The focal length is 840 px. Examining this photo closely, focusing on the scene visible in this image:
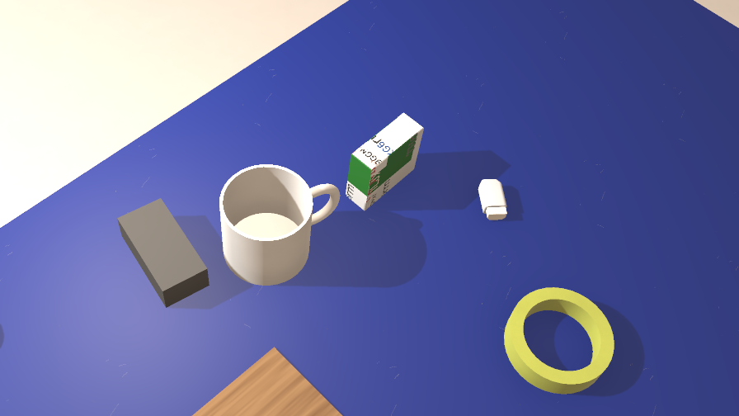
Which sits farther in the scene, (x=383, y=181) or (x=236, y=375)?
(x=383, y=181)

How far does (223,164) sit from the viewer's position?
90.5cm

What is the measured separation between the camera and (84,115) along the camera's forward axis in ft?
5.66

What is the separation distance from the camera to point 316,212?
33.61 inches

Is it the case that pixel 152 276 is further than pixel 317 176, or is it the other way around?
pixel 317 176

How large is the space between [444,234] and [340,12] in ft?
1.13

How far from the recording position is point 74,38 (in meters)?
1.84

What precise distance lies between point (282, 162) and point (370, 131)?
110 millimetres

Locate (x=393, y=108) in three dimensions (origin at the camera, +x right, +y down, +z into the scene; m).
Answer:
(0.027, -0.116, 0.975)

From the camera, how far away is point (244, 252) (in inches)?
30.80

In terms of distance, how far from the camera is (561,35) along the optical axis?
1.07 metres

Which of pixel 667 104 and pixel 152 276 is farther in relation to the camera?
pixel 667 104

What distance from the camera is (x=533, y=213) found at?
91.1 cm

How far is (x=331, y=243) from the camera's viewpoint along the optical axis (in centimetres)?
86.3

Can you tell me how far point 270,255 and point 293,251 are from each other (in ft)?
0.08

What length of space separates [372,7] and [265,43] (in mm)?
866

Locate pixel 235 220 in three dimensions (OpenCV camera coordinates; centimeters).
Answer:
(-13.7, 1.3, 85.2)

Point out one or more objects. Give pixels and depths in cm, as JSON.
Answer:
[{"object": "mug", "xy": [270, 215], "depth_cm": 87.0}, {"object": "plug", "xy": [492, 199], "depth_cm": 89.6}, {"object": "box", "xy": [383, 161], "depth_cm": 84.0}, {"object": "block", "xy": [163, 252], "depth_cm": 79.9}]
